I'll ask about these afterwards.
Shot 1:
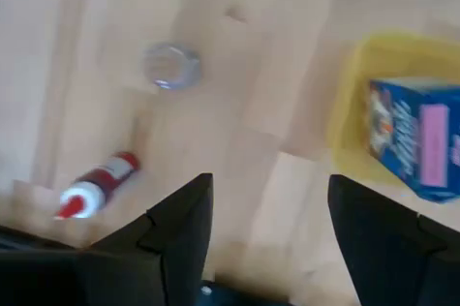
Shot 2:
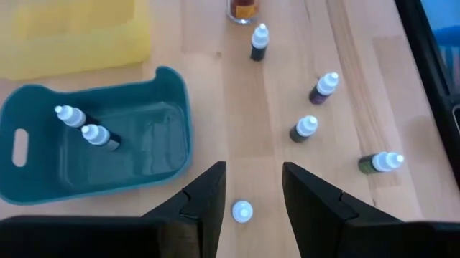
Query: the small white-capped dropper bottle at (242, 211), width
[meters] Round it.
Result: 0.02 m
